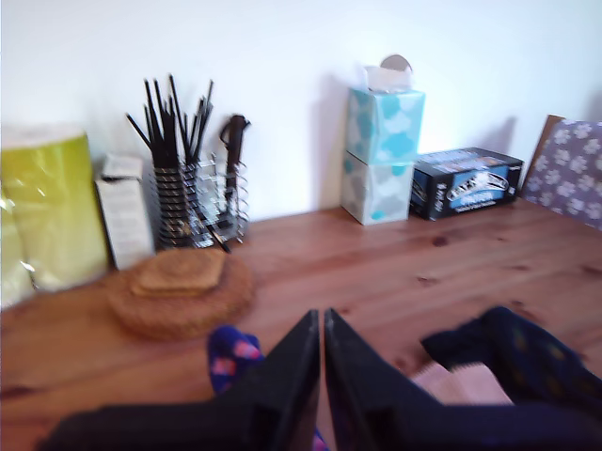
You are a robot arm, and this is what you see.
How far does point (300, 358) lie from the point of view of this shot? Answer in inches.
4 in

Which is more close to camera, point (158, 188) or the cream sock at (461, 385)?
the cream sock at (461, 385)

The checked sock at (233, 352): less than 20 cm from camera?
nope

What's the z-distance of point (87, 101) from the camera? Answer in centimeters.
63 cm

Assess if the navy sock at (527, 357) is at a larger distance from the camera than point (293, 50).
nope

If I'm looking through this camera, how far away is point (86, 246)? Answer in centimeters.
62 cm

